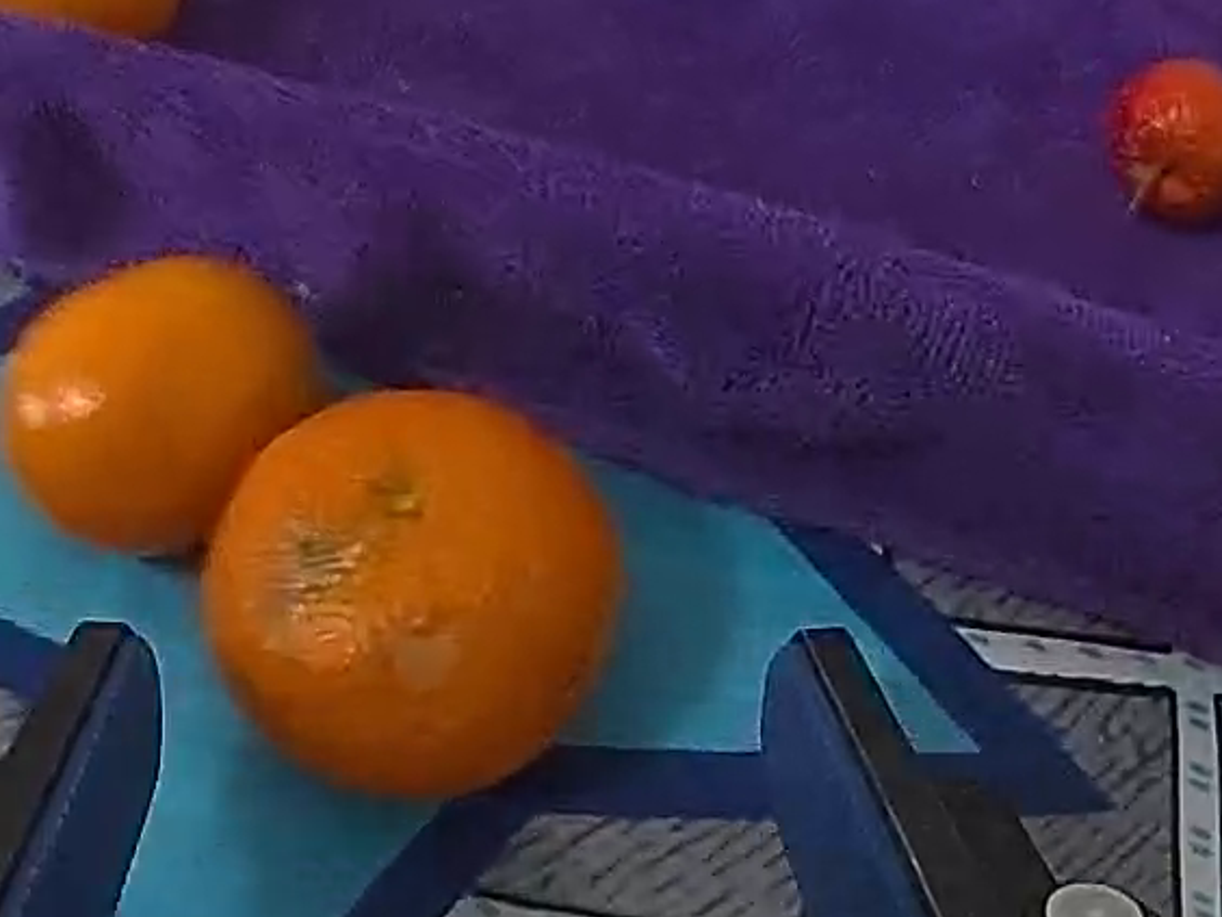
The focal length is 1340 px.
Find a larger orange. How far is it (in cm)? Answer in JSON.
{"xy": [414, 575], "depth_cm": 11.7}
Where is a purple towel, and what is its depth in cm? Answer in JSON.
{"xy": [668, 76], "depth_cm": 19.6}
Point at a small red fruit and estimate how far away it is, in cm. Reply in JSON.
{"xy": [1186, 144], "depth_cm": 16.9}
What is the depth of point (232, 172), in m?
0.15
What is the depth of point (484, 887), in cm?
12.6
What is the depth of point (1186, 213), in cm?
17.3
